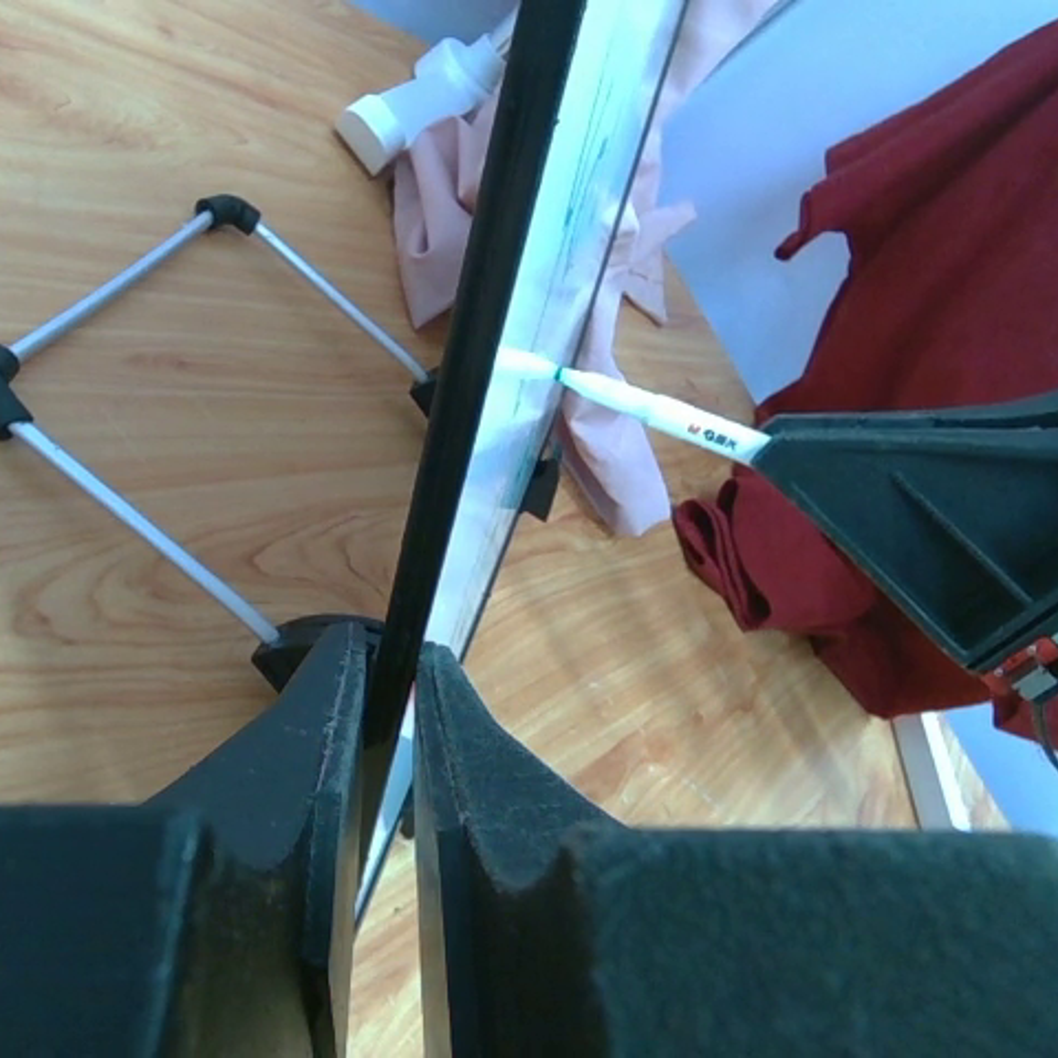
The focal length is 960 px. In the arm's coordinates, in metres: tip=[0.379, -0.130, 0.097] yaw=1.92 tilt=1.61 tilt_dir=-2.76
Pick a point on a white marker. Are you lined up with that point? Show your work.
White marker: at (704, 424)
Spot straight below the gripper: (389, 657)
Offset right in the image ≈ 0.105 m
Offset up in the image ≈ 0.127 m
Image right, in the arm's axes = (cos(yaw), sin(yaw)) = (cos(1.92), sin(1.92)) = (-0.342, 0.940)
Image up, in the arm's axes = (-sin(yaw), cos(yaw)) = (-0.940, -0.342)
Move = offset right × image right + offset up × image up = 0.105 × (-0.342, 0.940) + 0.127 × (-0.940, -0.342) = (-0.155, 0.055) m
Goal = tip + move = (0.379, -0.130) + (-0.155, 0.055) = (0.224, -0.075) m
Length of the move = √((-0.155)² + 0.055²) = 0.164 m
Lined up (within 0.02 m)? 0.164 ≥ 0.02, so no
